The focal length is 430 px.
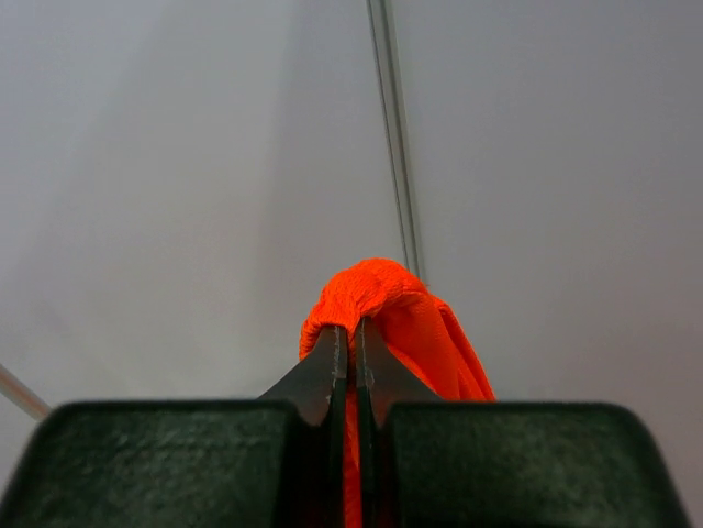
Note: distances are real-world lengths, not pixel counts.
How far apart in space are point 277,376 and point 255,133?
518 mm

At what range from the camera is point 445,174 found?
0.665 meters

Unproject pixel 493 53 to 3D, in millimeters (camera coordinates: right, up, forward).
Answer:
(153, 239, 474)

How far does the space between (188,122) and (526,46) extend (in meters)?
0.457

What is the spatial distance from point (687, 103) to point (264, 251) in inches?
24.33

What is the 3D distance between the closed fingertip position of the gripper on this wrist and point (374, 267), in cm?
2.2

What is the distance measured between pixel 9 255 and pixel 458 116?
667 mm

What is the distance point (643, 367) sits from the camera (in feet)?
1.553

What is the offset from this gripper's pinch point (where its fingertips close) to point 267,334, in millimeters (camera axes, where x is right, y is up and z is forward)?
(-177, -114, 719)

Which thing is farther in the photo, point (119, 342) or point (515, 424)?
point (119, 342)

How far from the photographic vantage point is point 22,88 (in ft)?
1.737

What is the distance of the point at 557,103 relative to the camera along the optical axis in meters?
0.422

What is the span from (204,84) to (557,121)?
1.527 feet

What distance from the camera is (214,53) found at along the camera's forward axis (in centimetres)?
59.1

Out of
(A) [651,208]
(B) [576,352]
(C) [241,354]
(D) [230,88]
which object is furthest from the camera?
(C) [241,354]

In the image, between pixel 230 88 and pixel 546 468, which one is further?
pixel 230 88

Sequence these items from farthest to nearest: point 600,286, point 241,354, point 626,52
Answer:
point 241,354 → point 600,286 → point 626,52

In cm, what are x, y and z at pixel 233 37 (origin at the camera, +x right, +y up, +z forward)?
(-17.0, 31.9, 59.0)

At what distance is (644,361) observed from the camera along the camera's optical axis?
1.536 ft

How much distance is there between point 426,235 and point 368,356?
2.376 feet

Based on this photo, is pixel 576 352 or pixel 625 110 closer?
pixel 625 110

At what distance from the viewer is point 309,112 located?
68.0 cm

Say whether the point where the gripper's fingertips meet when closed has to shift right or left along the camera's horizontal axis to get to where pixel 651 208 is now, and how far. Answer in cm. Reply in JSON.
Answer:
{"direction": "right", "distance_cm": 26.9}

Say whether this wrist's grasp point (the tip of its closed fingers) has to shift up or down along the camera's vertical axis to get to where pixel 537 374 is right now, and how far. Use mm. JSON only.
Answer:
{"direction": "down", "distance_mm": 138}

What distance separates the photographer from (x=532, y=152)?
47.9 cm

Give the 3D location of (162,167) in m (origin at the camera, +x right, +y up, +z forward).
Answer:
(-0.289, 0.150, 0.637)

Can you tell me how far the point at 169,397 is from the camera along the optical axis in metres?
0.852
